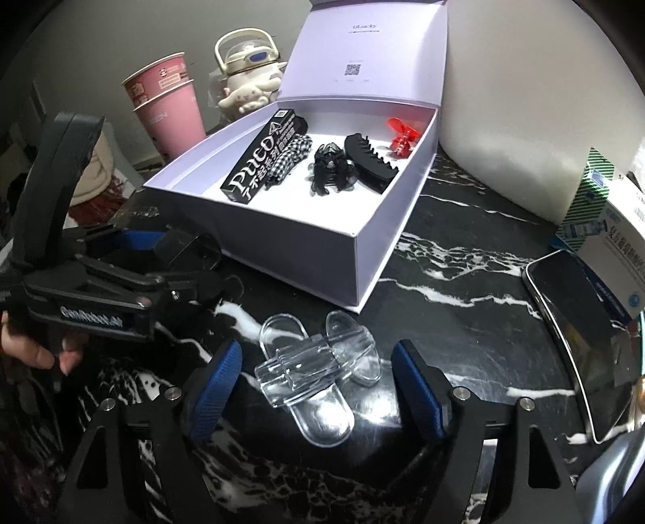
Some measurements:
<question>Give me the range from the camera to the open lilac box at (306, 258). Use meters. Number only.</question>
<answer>0.13</answer>
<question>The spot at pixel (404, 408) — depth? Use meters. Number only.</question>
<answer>0.10</answer>
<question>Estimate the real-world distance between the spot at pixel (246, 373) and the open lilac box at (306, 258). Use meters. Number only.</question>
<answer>0.07</answer>
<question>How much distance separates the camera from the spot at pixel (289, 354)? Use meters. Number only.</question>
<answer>0.12</answer>
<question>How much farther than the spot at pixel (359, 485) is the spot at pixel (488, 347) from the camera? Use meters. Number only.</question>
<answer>0.03</answer>
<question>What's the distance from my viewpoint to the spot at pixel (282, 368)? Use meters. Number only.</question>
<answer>0.12</answer>
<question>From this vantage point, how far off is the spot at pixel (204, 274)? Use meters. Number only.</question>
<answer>0.14</answer>
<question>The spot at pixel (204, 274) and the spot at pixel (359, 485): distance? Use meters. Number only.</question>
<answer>0.15</answer>
